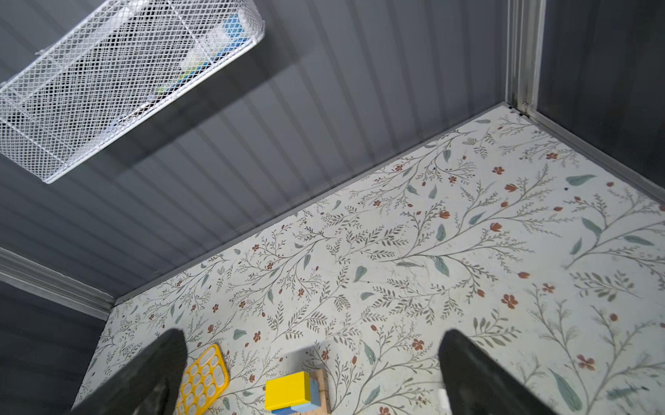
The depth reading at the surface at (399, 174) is 0.558 m.
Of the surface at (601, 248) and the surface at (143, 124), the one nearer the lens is the surface at (601, 248).
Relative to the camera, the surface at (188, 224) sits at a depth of 0.636 m.
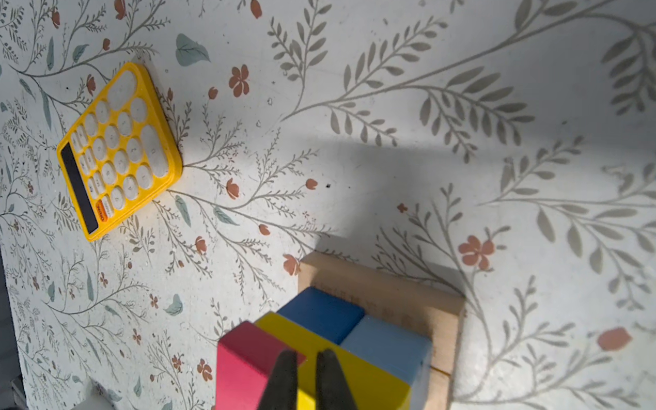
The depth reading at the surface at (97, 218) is 0.274 m.
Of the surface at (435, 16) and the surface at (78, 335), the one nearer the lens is the surface at (435, 16).
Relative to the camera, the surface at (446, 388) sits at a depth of 0.149 m.
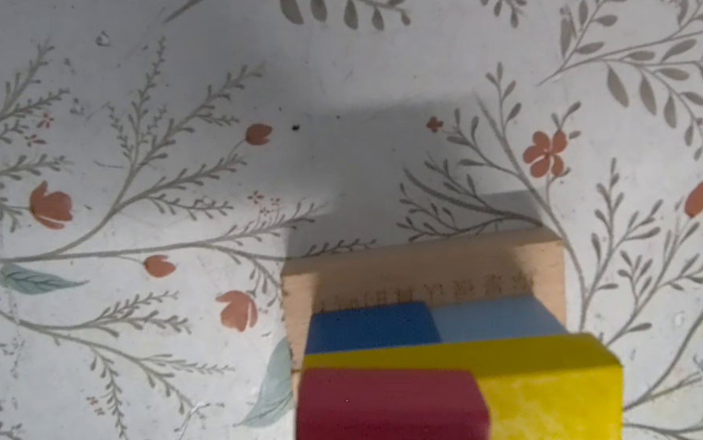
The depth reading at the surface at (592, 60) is 0.143 m.
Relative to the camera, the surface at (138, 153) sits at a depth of 0.147 m.
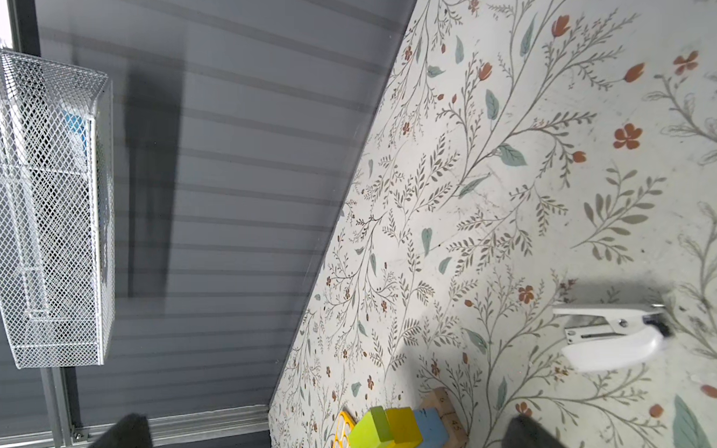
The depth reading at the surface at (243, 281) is 0.695 m.
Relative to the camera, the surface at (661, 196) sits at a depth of 0.239 m.
